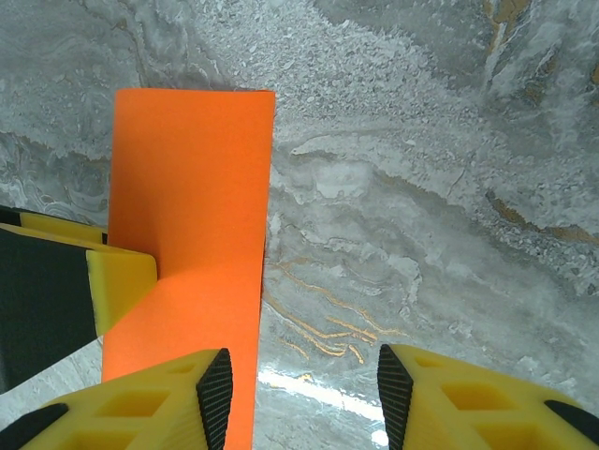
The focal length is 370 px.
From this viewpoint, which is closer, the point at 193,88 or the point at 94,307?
the point at 94,307

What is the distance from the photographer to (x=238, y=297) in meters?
0.173

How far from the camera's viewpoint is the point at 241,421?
0.173m

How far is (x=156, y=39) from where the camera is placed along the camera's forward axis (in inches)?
8.09

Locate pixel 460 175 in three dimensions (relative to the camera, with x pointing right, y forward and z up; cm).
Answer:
(5.7, 13.0, 1.8)

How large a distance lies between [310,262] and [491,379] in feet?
0.315

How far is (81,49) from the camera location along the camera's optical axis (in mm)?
240

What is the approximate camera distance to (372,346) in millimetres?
146

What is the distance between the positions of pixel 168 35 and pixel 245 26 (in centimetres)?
5.3

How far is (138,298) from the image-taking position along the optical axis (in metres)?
0.165

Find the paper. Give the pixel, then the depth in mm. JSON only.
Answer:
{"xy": [192, 187], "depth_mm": 178}

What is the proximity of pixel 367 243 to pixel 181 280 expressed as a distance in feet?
0.309

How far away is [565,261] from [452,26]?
90 mm

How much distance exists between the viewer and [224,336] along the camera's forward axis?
175mm

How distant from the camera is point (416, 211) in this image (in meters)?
0.138

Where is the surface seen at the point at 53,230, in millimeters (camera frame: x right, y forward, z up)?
(-128, 188, -2)

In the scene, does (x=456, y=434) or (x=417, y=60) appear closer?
(x=456, y=434)

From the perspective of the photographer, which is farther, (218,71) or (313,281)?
(218,71)
